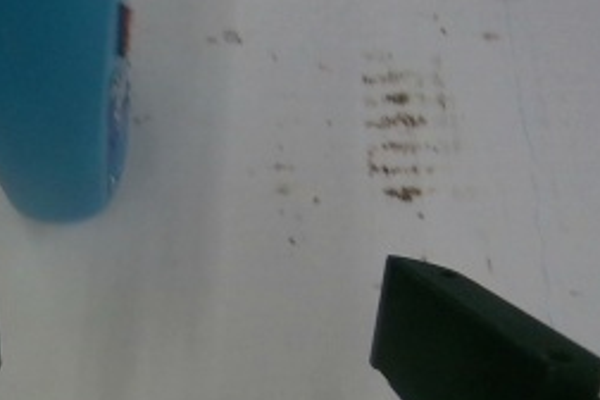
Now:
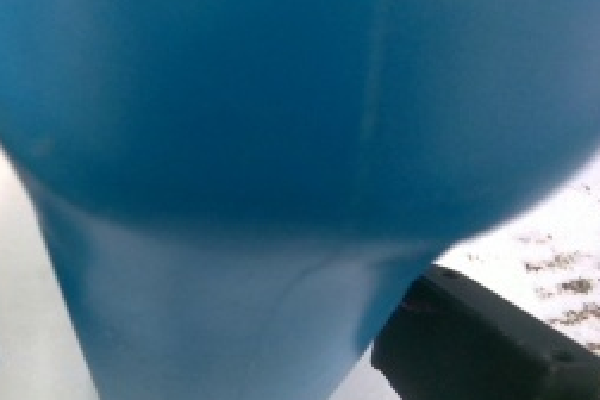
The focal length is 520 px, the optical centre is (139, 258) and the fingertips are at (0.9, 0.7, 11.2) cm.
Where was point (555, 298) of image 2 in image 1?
[378, 107]
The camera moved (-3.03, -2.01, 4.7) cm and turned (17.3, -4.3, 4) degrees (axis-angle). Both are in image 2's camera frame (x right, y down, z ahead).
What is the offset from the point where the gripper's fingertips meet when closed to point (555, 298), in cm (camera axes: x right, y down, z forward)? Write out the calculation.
Match in image 1: (378, 107)
Lens distortion: small
Without the rotation = (378, 107) rotated by (-17.3, 4.3, -4) degrees = (409, 248)
Parallax in x = 409 - 555 = -146 px
Pixels from centre = 409 - 139 = 270 px
Depth = (focal length * move right - pixels from centre * move ahead) / parallax = (520 * (-3.03) - 270 * 4.7) / (-146) = (-1575.6 - 1269) / (-146) = -2844.6 / (-146) = 19.5 cm
Right of the camera: about 15.8 cm
Down from the camera: about 1.5 cm
Offset = (right, down, depth) - fingertips = (15.8, 1.5, 19.5) - (0.9, 0.7, 11.2) = (14.9, 0.8, 8.3) cm
If I closed now, would that point be between the fingertips? no
